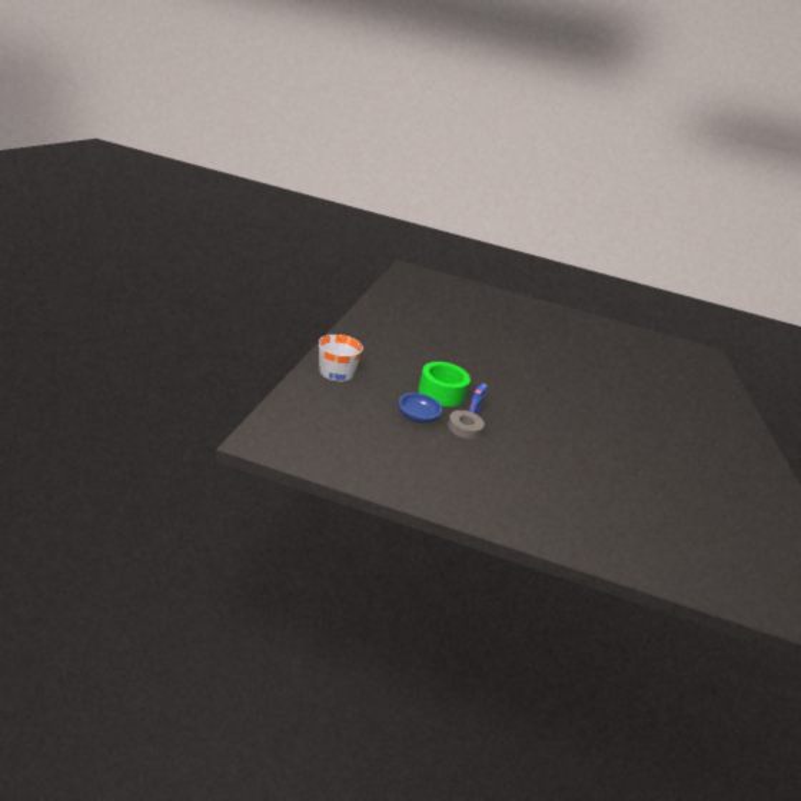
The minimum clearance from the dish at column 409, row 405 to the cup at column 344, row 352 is 4.9 in.
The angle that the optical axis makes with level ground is 32 degrees.
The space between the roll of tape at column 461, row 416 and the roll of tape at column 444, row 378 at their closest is 1.6 in.
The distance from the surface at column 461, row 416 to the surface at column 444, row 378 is 5.8 in.
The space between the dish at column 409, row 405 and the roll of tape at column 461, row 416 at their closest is 0.7 in.
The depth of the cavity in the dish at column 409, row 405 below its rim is 0.6 in.
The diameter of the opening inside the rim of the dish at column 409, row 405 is 3.1 in.
